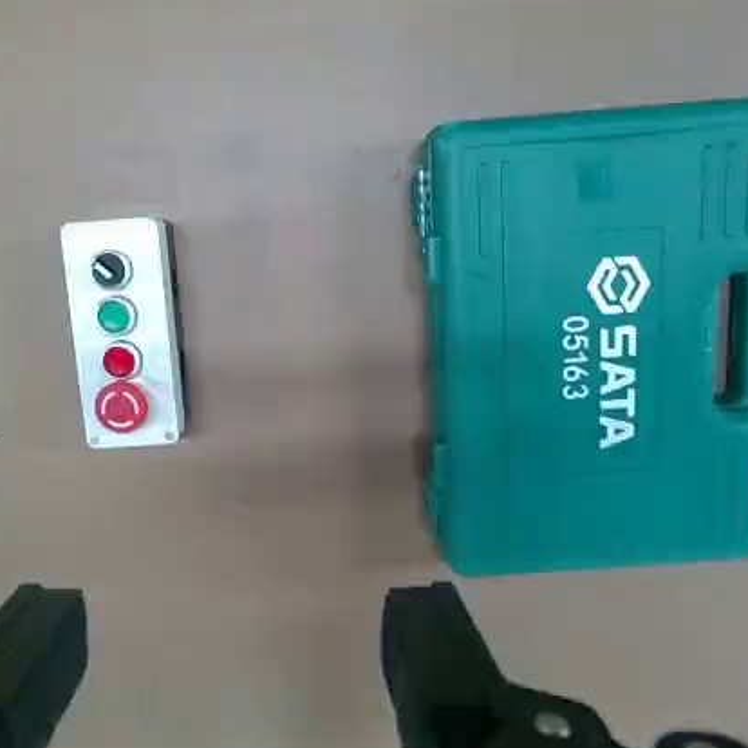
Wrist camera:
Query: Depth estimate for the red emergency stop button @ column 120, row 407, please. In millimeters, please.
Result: 507 millimeters
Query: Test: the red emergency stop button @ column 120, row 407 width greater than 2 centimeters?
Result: yes
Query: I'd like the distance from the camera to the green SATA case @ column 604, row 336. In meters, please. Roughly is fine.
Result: 0.51 meters
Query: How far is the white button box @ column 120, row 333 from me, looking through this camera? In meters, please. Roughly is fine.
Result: 0.51 meters
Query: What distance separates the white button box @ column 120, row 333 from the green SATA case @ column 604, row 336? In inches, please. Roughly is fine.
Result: 14 inches
